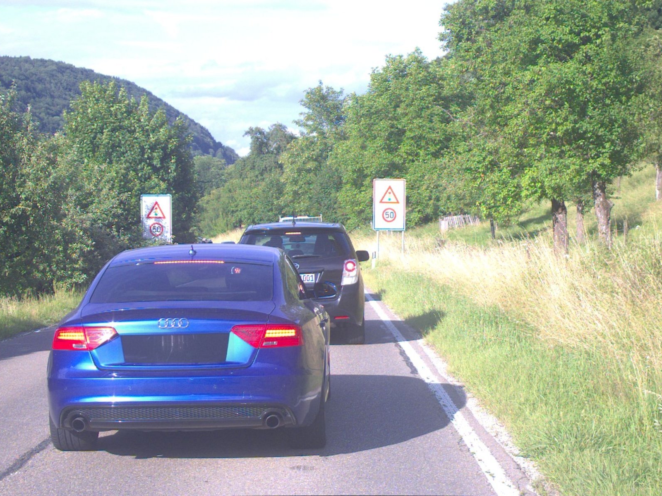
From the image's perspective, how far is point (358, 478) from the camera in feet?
28.1

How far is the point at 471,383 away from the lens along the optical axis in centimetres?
1380

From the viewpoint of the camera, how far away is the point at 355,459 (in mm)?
9244

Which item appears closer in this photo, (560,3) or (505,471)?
(505,471)

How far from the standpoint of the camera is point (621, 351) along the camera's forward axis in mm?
13163

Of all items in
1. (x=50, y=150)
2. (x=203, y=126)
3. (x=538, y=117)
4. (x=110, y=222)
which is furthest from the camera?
(x=203, y=126)

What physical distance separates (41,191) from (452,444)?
2471cm

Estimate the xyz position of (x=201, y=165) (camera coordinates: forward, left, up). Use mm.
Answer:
(65793, 6025, 3822)

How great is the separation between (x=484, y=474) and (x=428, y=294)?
65.0ft

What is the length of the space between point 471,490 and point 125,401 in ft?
6.96

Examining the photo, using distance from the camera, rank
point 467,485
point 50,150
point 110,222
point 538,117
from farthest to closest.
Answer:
point 110,222 → point 50,150 → point 538,117 → point 467,485

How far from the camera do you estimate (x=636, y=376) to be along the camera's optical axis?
1074 centimetres

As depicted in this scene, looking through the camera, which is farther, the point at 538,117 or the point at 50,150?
the point at 50,150

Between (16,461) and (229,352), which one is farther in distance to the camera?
(16,461)

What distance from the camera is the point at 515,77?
107 ft

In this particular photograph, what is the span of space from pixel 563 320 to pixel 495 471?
8108 millimetres

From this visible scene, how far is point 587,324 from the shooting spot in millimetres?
14280

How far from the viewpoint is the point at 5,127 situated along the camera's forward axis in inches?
1307

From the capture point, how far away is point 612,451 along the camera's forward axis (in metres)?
9.02

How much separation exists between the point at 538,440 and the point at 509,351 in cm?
606

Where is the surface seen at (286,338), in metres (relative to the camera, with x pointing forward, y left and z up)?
(8.63, 0.27, -0.55)

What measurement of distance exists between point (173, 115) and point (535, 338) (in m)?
49.7

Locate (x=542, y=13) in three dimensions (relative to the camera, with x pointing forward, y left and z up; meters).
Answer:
(32.07, -4.79, 5.28)
